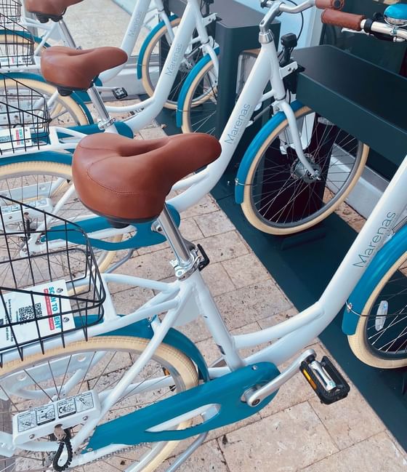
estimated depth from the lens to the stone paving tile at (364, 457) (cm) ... 239.0
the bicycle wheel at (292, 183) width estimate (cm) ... 59.3
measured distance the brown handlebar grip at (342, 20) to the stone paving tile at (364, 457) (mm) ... 1448
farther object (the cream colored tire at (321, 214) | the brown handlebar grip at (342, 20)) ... cream colored tire
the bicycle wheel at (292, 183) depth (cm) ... 317.5
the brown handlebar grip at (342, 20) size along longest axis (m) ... 0.126
